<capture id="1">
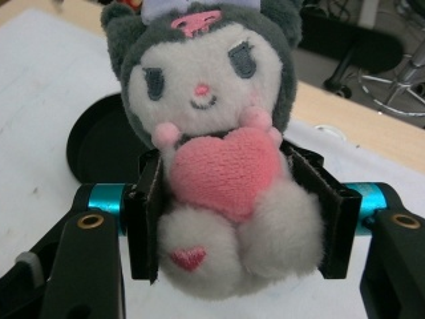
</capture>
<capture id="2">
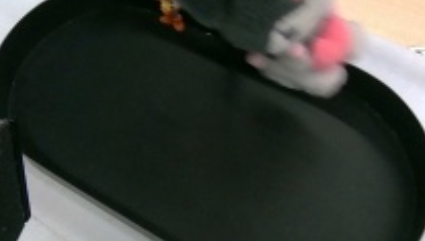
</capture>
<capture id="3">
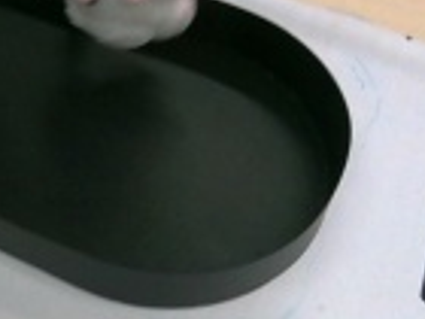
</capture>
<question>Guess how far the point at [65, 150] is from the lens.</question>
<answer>0.298 meters</answer>
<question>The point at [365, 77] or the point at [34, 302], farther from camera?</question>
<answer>The point at [365, 77]</answer>
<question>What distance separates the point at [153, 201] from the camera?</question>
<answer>0.287 meters</answer>
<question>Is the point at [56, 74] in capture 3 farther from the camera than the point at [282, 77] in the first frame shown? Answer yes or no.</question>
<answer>Yes</answer>
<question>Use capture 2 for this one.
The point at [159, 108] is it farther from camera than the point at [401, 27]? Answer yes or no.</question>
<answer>No</answer>
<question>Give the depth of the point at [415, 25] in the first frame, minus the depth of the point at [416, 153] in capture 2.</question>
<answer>0.542 meters</answer>
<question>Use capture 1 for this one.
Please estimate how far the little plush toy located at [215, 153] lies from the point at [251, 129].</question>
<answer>0.011 meters</answer>
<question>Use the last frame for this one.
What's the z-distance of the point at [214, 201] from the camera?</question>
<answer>0.291 meters</answer>
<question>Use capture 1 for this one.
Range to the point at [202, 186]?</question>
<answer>0.068 meters</answer>
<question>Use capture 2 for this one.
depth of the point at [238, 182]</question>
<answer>0.285 meters</answer>
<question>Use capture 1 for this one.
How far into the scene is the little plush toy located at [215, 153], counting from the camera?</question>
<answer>0.068 meters</answer>
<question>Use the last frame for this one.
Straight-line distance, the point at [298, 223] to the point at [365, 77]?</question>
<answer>0.098 meters</answer>
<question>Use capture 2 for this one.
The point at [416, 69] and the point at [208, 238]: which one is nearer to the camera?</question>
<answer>The point at [208, 238]</answer>
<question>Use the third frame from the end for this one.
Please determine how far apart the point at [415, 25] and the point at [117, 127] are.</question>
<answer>0.876 meters</answer>
